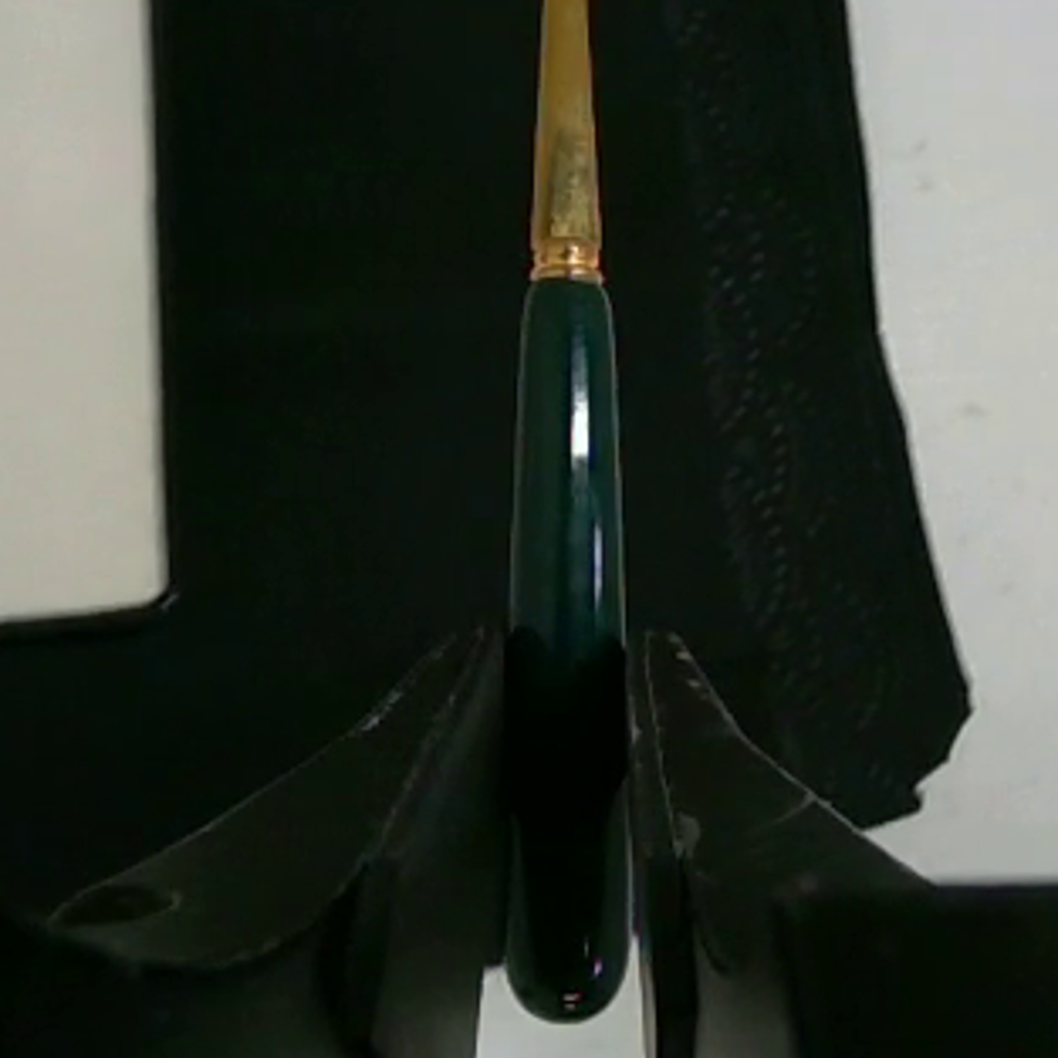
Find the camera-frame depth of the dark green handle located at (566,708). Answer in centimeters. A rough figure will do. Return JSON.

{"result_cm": 14}

